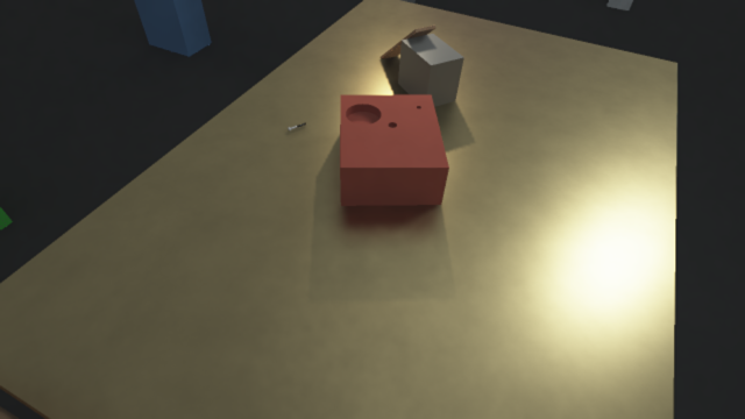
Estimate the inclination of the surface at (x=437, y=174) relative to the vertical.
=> 1°.
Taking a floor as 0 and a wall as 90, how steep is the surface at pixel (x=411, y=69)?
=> 90°.
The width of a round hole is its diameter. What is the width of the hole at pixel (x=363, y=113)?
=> 0.054 m.
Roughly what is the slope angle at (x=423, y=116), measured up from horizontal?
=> 0°.
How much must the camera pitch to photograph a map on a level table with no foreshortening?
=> 43°.
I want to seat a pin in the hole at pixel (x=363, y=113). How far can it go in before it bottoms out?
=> 0.014 m.
